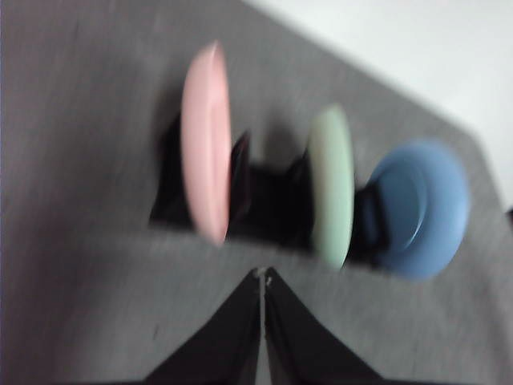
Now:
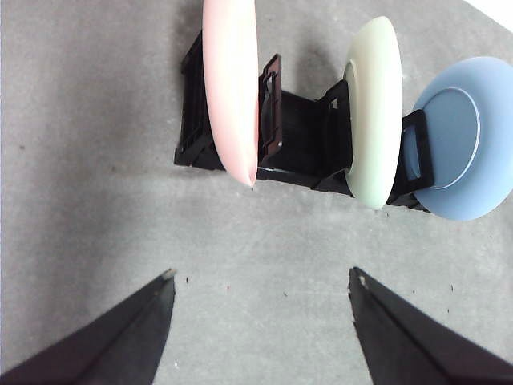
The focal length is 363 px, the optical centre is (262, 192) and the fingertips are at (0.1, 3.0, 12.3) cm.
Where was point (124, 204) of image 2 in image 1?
[99, 259]
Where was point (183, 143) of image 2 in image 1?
[159, 205]
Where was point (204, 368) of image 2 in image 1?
out of view
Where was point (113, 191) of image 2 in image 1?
[89, 246]
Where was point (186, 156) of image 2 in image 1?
[160, 217]
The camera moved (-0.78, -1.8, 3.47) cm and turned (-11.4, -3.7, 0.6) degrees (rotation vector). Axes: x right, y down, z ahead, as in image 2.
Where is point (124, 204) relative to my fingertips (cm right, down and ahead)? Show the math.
In image 1: (99, 259)
Lens distortion: small, but the parallax is too slight for a reliable depth
Estimated depth ≈ 33.4 cm
Right of the camera = (x - centre x) · depth / focal length = (124 - 262) · 33.4 / 363 = -12.7 cm
Down from the camera = (y - centre y) · depth / focal length = (204 - 192) · 33.4 / 363 = 1.1 cm
From the fingertips = (right, down, depth) - fingertips = (-12.7, 1.1, 33.4) - (0.1, 3.0, 12.3) = (-12.8, -1.9, 21.1) cm
Is that point where the fingertips would close? no
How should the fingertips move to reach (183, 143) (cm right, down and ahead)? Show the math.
In image 1: (159, 205)
Lens distortion: small, but the parallax is too slight for a reliable depth
Estimated depth ≈ 35.2 cm
Right of the camera = (x - centre x) · depth / focal length = (183 - 262) · 35.2 / 363 = -7.7 cm
Down from the camera = (y - centre y) · depth / focal length = (143 - 192) · 35.2 / 363 = -4.8 cm
From the fingertips = (right, down, depth) - fingertips = (-7.7, -4.8, 35.2) - (0.1, 3.0, 12.3) = (-7.8, -7.8, 22.9) cm
Is that point where the fingertips would close? no
